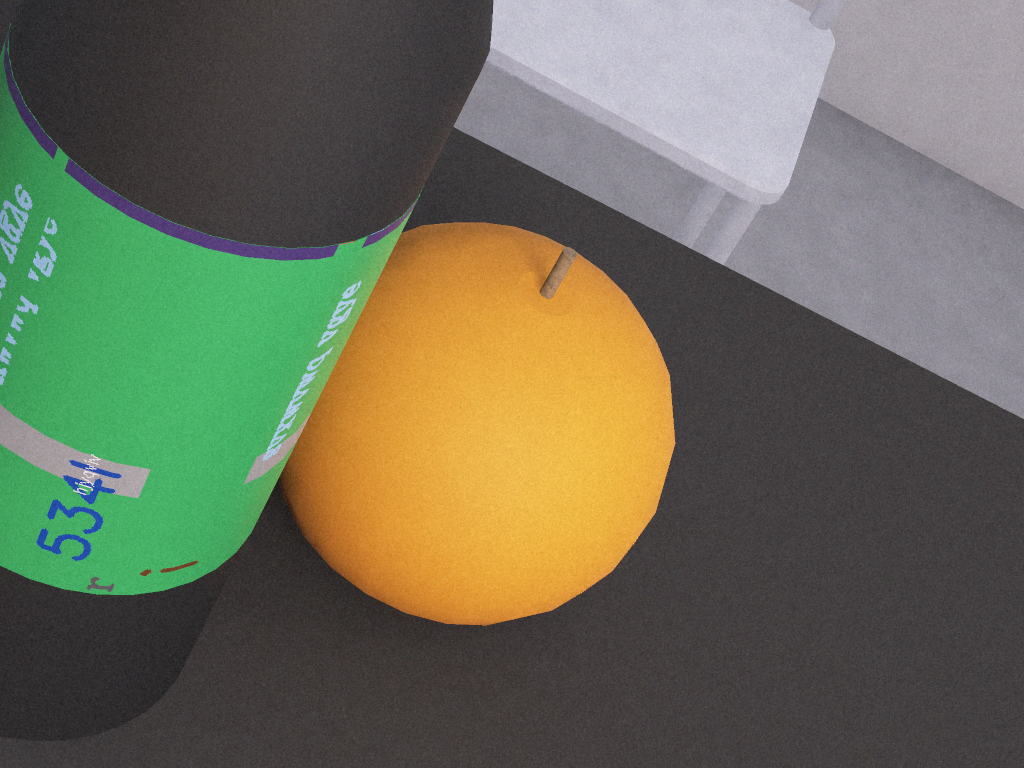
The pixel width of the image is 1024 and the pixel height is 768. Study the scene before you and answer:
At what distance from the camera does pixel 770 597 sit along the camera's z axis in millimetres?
443

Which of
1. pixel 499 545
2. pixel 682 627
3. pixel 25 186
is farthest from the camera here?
pixel 682 627

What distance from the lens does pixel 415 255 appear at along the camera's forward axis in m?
0.372

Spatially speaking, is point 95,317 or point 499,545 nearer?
point 95,317

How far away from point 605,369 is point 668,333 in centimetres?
12.5

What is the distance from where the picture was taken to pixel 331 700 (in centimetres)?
37.9

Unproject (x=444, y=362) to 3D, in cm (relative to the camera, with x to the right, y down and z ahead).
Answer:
(-1.1, -0.4, 35.7)

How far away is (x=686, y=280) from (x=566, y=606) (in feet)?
0.378

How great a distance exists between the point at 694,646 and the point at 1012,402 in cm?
277.7

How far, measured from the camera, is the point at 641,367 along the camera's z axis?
37.4cm

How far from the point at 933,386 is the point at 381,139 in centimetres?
27.6

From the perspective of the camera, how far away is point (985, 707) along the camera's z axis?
0.446 m

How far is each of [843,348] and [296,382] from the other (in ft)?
0.772

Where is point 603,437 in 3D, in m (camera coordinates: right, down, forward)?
(0.015, 0.009, 0.363)

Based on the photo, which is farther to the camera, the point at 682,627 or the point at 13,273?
the point at 682,627

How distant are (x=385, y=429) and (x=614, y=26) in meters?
2.175

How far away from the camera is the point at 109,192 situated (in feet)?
0.893

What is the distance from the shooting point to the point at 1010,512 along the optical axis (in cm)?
49.5

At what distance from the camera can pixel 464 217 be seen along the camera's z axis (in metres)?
0.489

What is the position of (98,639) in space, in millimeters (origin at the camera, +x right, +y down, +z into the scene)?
(-64, 40, 333)

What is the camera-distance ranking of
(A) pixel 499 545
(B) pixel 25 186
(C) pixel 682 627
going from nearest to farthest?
(B) pixel 25 186 → (A) pixel 499 545 → (C) pixel 682 627

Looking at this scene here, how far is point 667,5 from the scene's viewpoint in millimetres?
2566
